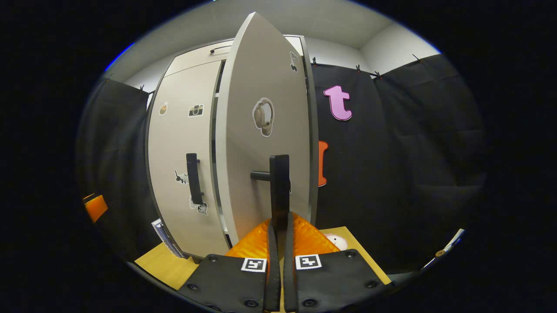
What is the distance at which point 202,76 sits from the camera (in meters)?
0.155

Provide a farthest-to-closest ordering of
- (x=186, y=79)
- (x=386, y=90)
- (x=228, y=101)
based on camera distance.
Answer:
(x=386, y=90)
(x=186, y=79)
(x=228, y=101)

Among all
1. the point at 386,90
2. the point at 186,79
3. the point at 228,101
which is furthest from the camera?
the point at 386,90

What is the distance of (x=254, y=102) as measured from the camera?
11.4cm

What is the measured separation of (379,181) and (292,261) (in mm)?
521

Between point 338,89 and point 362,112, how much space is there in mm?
127

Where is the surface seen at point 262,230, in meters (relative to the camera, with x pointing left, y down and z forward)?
(0.015, 0.070, 0.106)

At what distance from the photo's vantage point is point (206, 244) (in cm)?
18.0

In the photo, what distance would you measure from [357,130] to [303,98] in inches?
13.72

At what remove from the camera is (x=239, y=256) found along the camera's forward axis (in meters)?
0.068

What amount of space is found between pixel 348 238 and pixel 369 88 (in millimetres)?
629

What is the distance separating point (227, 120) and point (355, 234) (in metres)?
0.609

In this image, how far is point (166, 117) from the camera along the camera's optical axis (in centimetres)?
15.5

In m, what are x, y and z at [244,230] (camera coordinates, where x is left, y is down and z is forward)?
(0.030, 0.070, 0.106)

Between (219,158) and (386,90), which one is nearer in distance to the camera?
(219,158)

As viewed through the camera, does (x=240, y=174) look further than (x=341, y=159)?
No

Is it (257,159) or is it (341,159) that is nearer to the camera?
(257,159)

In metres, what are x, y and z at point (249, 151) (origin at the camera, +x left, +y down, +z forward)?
(0.024, -0.008, 0.114)

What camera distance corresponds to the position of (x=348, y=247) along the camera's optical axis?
281 millimetres

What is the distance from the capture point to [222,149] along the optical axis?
0.095 meters

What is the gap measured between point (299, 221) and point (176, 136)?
20.2 centimetres

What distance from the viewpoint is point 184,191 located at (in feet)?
0.548

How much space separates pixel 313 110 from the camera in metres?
0.166
